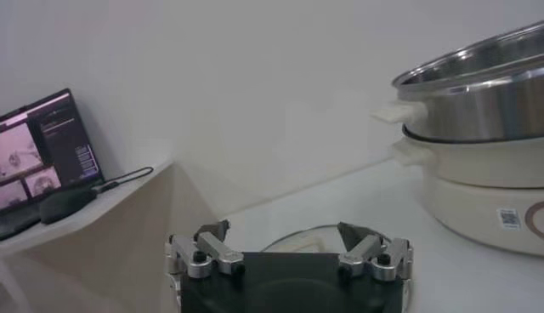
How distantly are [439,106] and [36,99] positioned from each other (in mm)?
938

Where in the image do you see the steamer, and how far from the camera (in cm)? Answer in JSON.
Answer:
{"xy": [476, 93], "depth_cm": 27.4}

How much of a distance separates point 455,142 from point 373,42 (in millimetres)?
403

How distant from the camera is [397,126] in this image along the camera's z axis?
0.681 meters

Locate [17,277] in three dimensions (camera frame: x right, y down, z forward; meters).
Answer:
(-0.835, 0.390, 0.906)

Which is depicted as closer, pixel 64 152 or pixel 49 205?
pixel 49 205

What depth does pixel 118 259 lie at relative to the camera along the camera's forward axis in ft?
2.800

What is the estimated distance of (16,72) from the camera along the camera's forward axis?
2.398ft

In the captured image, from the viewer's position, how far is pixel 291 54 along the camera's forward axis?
65.7 centimetres

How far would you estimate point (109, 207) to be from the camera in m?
0.477

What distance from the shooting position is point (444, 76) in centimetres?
44.6

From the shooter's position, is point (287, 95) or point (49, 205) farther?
point (287, 95)

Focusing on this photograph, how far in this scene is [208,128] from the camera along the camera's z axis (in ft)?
2.376

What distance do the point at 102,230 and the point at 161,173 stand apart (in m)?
0.277

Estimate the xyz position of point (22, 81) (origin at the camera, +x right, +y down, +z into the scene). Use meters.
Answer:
(-0.667, -0.203, 0.736)

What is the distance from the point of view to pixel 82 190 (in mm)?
540

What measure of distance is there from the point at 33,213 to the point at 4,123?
33.5cm

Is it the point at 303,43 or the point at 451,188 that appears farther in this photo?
the point at 303,43
